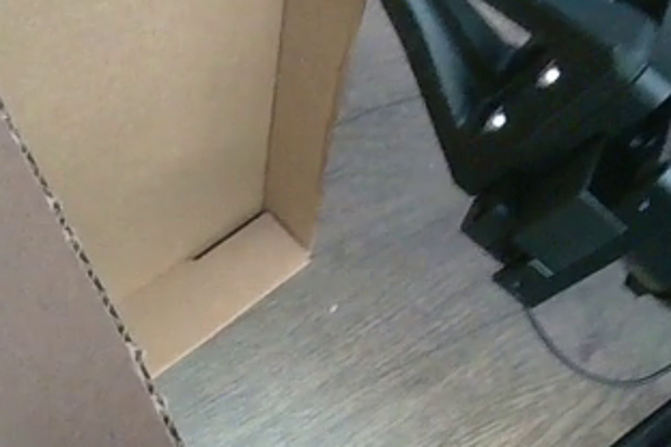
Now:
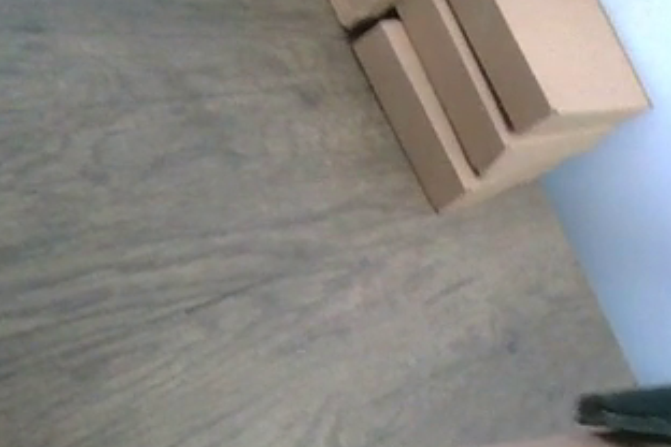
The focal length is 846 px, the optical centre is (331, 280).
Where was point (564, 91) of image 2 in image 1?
out of view
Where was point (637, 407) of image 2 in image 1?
moved
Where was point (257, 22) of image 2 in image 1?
out of view
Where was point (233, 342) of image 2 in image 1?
out of view
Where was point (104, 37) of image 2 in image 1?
out of view
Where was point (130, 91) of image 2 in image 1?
out of view
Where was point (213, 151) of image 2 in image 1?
out of view
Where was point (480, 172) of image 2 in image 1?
out of view
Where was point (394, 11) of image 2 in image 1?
out of view
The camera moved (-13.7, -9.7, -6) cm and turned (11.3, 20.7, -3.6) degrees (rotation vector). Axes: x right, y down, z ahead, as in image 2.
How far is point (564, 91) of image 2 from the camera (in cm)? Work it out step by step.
Match in image 1: out of view, so can't triangulate
Depth ≈ 58.1 cm
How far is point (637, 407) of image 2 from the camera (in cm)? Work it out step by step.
Match in image 1: it moved, so can't triangulate
Depth ≈ 15.3 cm
